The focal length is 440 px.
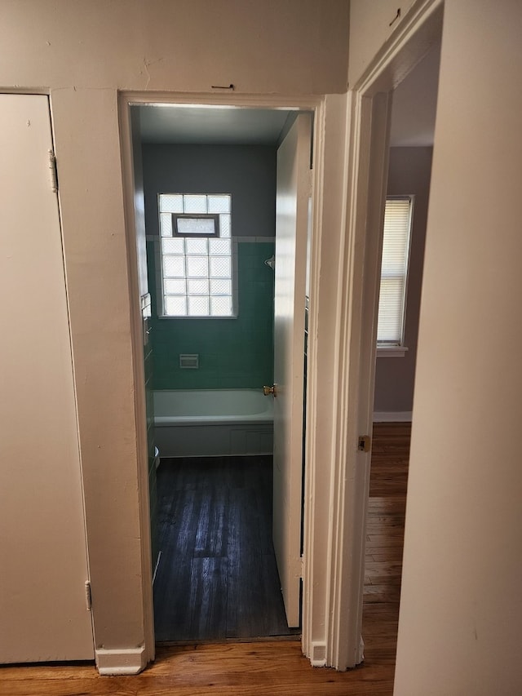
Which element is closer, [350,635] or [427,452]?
[427,452]

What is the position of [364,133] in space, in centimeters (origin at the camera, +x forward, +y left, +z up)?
(144, -33, 70)

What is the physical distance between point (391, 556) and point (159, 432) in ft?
6.59

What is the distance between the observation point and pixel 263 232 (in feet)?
13.7

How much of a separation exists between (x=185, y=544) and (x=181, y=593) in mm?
395

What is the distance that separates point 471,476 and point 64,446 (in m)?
1.47

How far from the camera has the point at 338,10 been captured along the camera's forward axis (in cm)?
142

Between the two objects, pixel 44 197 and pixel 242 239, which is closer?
pixel 44 197

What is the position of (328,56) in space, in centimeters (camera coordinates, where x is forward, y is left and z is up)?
(145, -22, 96)

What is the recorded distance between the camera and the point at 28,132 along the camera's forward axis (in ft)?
4.78

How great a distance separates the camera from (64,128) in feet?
4.74

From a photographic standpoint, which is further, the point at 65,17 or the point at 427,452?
the point at 65,17

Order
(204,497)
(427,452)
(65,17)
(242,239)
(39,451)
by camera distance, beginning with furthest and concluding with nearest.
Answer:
(242,239)
(204,497)
(39,451)
(65,17)
(427,452)

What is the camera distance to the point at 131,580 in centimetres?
178

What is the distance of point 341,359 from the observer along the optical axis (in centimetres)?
162

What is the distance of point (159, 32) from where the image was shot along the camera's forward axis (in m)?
1.40

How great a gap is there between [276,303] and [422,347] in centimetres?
162

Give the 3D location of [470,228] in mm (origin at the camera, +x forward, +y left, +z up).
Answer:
(703, -332, 189)

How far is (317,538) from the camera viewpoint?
70.5 inches

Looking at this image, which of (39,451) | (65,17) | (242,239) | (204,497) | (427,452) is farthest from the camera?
(242,239)

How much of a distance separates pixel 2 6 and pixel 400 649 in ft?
6.81

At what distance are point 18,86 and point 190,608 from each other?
2268mm

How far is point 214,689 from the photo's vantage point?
1.75m
